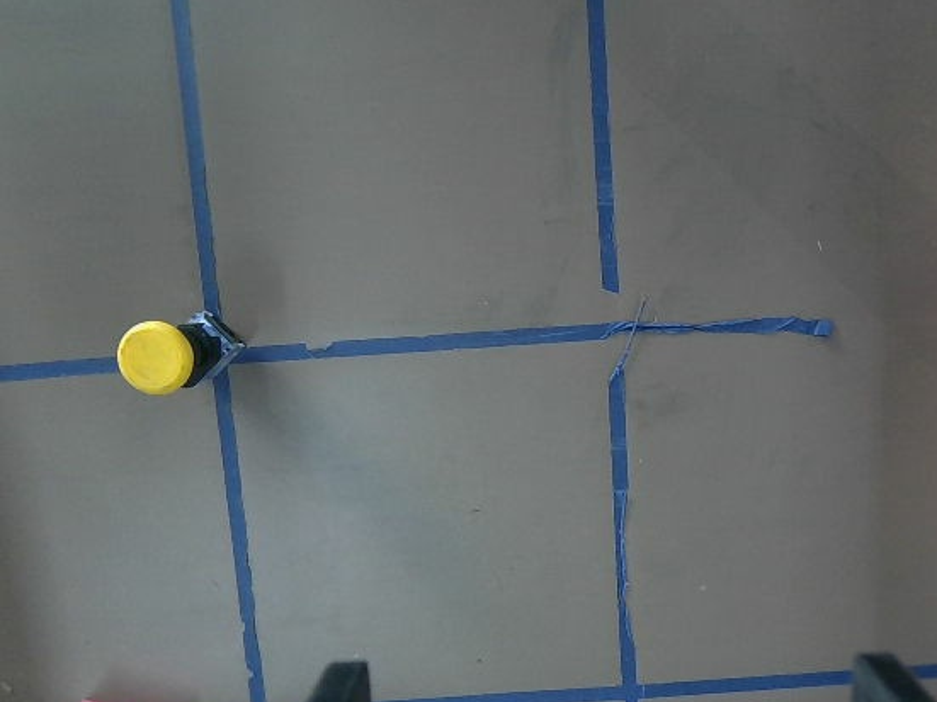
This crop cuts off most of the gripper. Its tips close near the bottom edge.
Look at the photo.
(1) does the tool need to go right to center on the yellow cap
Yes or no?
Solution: No
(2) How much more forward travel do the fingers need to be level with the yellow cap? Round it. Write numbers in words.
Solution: Twenty-five centimetres
